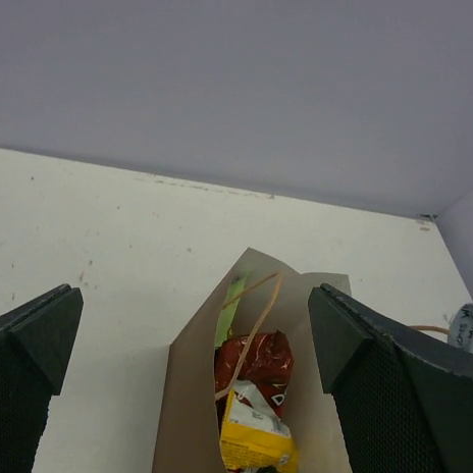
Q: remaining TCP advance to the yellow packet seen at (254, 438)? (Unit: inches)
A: Approximately 1 inch.
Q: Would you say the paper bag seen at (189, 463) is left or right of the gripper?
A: Left.
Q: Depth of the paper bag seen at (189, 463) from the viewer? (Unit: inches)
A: Approximately 13 inches.
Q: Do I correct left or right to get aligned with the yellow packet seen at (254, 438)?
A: Right.
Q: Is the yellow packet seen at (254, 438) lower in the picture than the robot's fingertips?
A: Yes.
